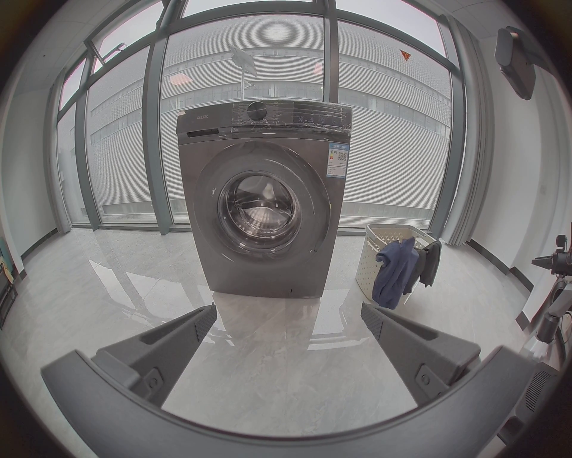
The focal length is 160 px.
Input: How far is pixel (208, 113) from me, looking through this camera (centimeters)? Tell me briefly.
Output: Seen from the camera, pixel (208, 113) lies at a depth of 38.8 centimetres.
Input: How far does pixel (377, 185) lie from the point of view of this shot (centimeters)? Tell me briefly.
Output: In camera coordinates, pixel (377, 185) has a depth of 126.2 centimetres.
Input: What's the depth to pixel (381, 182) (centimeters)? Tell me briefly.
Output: From the lens, pixel (381, 182) is about 124.9 centimetres away.
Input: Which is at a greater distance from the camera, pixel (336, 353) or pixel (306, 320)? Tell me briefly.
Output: When pixel (336, 353) and pixel (306, 320) are compared by camera distance, the farther is pixel (306, 320).
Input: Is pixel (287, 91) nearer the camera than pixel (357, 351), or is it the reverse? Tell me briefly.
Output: Looking at pixel (287, 91) and pixel (357, 351), what sits nearer the lens is pixel (357, 351).
